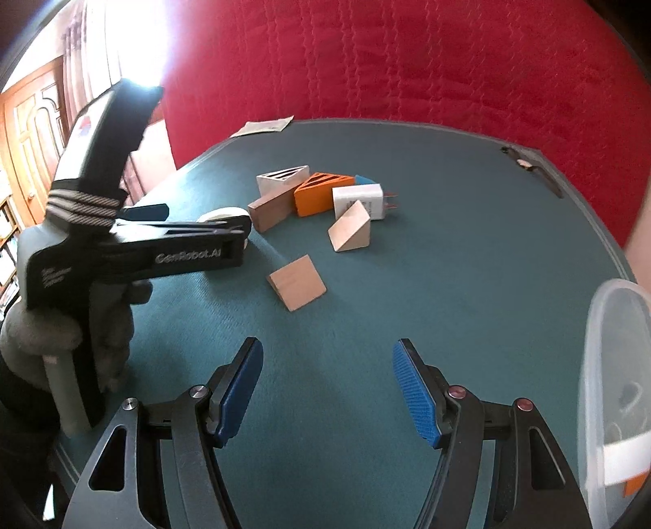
Prompt: Relative to the photo, should the small light wooden block located at (297,283) be pushed down or up so it arrives at the orange block located at (313,197)?
Response: Up.

Prompt: Would the gripper, opening to 6 centimetres, be wide enough for the small light wooden block located at (297,283)?
Response: Yes.

